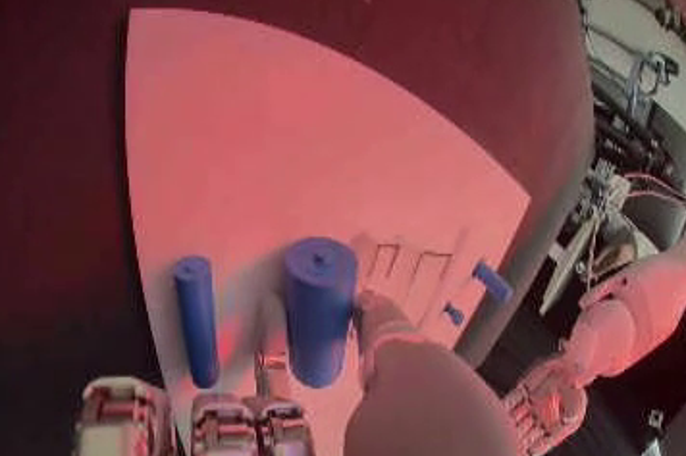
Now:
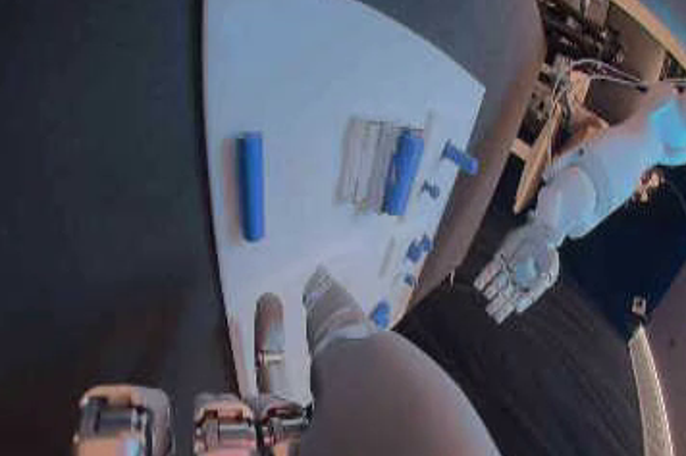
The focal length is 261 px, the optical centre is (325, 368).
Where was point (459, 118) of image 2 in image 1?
[496, 232]
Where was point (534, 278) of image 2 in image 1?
[558, 420]
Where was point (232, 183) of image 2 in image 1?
[177, 320]
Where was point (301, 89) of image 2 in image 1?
[281, 198]
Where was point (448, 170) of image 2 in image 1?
[474, 292]
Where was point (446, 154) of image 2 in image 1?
[475, 275]
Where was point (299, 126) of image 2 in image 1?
[276, 247]
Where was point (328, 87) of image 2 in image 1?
[324, 195]
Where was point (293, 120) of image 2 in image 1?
[268, 240]
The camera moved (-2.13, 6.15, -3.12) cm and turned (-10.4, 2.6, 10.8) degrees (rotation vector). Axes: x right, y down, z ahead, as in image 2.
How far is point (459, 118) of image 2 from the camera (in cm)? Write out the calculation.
Match in image 1: (496, 232)
Lens distortion: too large to triangulate
Depth by eye ≈ 25.1 cm
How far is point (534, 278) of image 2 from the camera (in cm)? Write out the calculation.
Match in image 1: (558, 420)
Lens distortion: too large to triangulate
Depth by eye ≈ 32.1 cm
